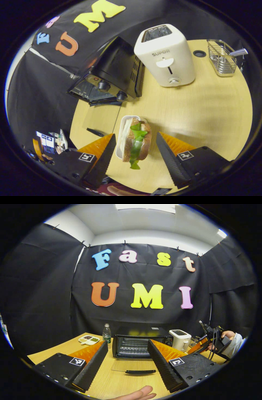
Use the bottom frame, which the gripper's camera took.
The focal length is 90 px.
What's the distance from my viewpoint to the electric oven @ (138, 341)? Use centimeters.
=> 59.0 cm
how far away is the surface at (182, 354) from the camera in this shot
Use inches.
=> 2.9 in
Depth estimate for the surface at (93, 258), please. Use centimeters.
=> 93.3 cm
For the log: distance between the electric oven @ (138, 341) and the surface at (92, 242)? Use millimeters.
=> 1688 mm
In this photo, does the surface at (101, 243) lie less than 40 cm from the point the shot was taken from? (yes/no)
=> No
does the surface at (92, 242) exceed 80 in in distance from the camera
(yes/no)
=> No
